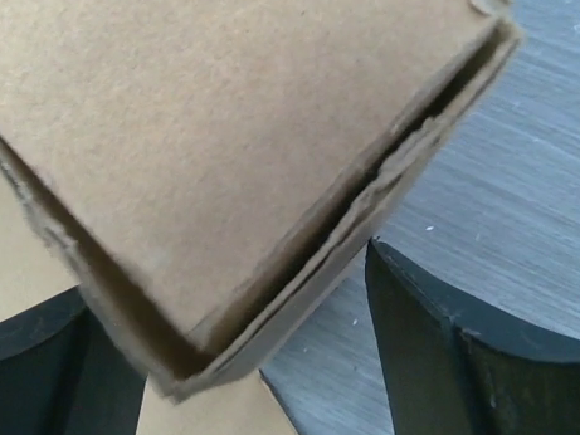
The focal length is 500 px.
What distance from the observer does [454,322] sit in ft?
0.287

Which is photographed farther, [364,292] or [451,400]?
[364,292]

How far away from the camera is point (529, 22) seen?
0.875 feet

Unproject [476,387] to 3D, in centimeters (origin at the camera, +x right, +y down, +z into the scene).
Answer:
(2.7, 2.5, 7.4)

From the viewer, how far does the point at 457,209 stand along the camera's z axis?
244 millimetres

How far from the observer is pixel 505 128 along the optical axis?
25.3cm

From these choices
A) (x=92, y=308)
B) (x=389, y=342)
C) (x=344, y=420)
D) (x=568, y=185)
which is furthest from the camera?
(x=568, y=185)

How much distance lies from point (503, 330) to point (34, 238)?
0.759ft

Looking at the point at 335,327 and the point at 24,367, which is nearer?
the point at 24,367

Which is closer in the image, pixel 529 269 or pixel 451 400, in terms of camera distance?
pixel 451 400

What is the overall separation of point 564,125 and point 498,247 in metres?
0.074

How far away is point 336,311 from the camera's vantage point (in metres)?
0.235

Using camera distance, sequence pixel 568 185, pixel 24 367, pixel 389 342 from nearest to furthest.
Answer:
pixel 24 367, pixel 389 342, pixel 568 185

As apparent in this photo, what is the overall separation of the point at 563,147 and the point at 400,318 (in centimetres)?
18.6

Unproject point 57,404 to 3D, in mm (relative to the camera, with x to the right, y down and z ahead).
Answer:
(-37, 29, 78)

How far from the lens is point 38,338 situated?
7.7 centimetres

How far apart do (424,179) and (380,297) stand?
0.129 meters

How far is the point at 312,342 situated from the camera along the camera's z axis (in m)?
0.231

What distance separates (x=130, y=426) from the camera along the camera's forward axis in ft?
0.385

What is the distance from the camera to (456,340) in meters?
0.081

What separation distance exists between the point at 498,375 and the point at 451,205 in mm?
188

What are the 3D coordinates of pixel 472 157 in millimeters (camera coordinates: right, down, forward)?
(91, -30, 250)
